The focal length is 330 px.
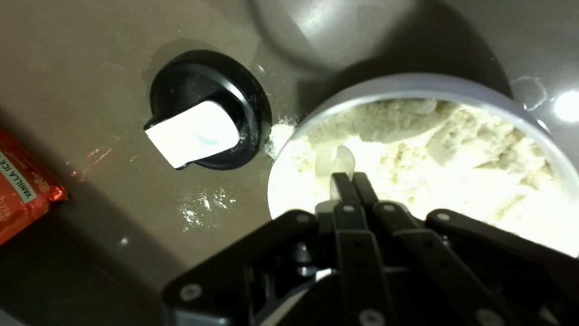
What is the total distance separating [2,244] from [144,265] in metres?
0.193

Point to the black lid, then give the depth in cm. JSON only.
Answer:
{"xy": [215, 93], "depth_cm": 22.3}

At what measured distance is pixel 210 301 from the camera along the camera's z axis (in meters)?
0.083

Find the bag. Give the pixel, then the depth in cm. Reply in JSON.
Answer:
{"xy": [22, 206], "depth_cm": 36.4}

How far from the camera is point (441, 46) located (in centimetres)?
19.0

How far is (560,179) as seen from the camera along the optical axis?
14.6cm

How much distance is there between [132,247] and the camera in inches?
17.27

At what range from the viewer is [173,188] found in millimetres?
341

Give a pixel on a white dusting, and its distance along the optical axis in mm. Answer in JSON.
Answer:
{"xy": [206, 206], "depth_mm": 343}

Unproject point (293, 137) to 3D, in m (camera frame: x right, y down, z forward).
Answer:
(0.001, -0.014, 0.177)

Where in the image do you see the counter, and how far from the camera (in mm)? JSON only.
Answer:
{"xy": [112, 45], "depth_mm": 261}

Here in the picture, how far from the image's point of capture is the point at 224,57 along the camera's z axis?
0.233 metres

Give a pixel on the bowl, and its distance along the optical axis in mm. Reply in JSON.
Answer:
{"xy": [407, 86], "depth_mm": 149}

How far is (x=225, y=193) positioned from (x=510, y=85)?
241mm

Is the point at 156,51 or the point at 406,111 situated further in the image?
the point at 156,51

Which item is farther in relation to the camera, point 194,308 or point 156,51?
point 156,51

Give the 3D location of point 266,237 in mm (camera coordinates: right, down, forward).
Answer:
(-8, 24, 109)

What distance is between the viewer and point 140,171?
342 millimetres

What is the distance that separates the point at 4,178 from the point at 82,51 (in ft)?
0.612

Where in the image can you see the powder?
(434,167)

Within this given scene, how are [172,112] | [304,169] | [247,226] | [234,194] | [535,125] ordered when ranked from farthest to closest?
[247,226] → [234,194] → [172,112] → [304,169] → [535,125]

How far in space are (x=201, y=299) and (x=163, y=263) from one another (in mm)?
399

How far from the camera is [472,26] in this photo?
0.180m
